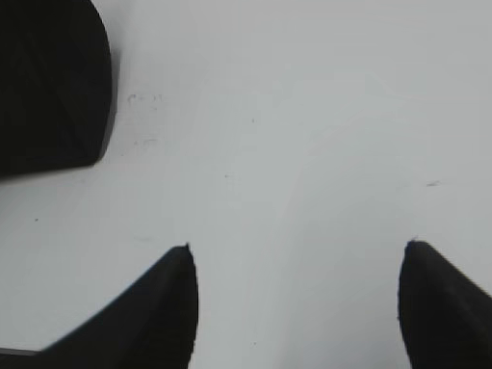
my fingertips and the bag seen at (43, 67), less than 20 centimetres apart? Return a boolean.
false
